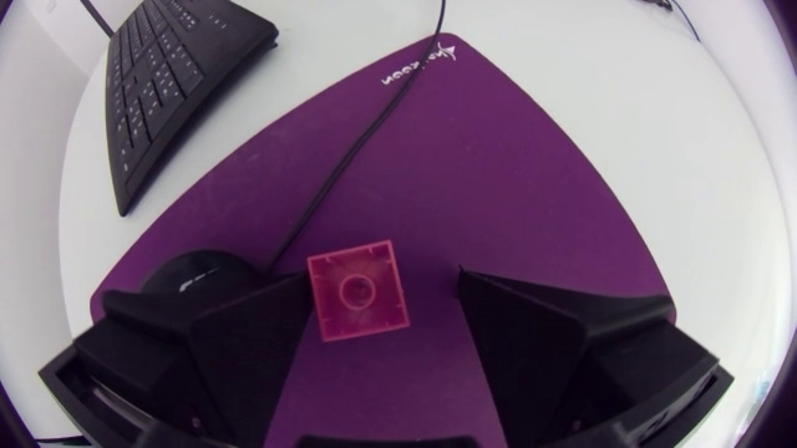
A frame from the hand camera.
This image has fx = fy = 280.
The pink duplo brick seen at (358, 293), when compared with the black mouse in the photo, sits on the right.
The depth of the black keyboard seen at (183, 39) relative to the pink duplo brick seen at (358, 293), from the camera's perspective: farther.
The photo shows the black keyboard seen at (183, 39), relative to the pink duplo brick seen at (358, 293), on the left.
Sliding the black mouse over to the black keyboard seen at (183, 39) would move it in the image in this vertical direction: up.
The vertical direction in the picture that takes the black keyboard seen at (183, 39) to the pink duplo brick seen at (358, 293) is down.
